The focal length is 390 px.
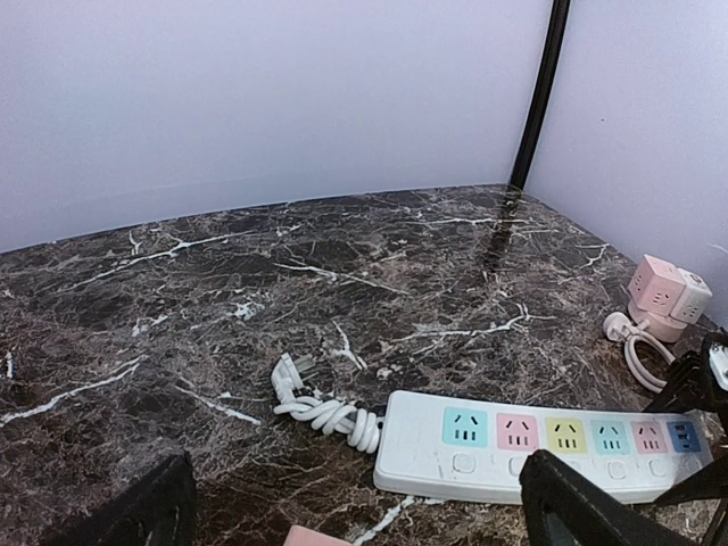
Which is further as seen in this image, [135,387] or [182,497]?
[135,387]

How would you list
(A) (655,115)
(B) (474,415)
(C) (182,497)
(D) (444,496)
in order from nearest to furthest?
(C) (182,497) → (D) (444,496) → (B) (474,415) → (A) (655,115)

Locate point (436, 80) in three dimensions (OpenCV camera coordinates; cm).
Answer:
(15.6, -37.2, 67.4)

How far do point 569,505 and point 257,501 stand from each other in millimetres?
231

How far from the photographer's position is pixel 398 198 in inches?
27.62

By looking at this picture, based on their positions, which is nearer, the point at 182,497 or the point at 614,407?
the point at 182,497

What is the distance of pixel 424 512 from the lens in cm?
24.4

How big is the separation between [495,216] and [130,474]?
685 millimetres

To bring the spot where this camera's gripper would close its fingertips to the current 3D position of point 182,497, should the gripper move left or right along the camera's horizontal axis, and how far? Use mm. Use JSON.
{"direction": "left", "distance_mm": 46}

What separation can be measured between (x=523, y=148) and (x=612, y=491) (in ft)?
2.805

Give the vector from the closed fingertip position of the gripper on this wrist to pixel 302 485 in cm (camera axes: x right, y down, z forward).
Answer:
(-4.1, 9.8, 16.0)

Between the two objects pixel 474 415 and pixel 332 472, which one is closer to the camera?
pixel 332 472

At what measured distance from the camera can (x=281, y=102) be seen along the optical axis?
22.20 inches

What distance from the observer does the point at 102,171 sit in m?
0.476

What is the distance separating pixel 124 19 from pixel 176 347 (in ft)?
1.409

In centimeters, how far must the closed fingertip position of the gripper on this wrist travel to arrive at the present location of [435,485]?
17.9

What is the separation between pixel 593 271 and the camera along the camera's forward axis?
578 mm

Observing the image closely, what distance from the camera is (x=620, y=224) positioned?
2.366 feet

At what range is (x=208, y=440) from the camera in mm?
271

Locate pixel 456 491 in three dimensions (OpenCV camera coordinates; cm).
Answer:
(7.2, 15.3, 24.0)

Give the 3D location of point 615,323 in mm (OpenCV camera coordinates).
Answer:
(329, 62, 415)

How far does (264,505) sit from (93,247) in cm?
42.5

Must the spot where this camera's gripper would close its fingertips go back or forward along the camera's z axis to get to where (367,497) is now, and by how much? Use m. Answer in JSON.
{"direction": "forward", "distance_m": 0.158}

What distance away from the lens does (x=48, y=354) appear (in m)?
0.301

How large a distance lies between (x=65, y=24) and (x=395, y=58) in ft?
1.728

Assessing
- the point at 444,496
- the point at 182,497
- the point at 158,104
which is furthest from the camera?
the point at 158,104

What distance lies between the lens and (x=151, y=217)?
55.5 cm
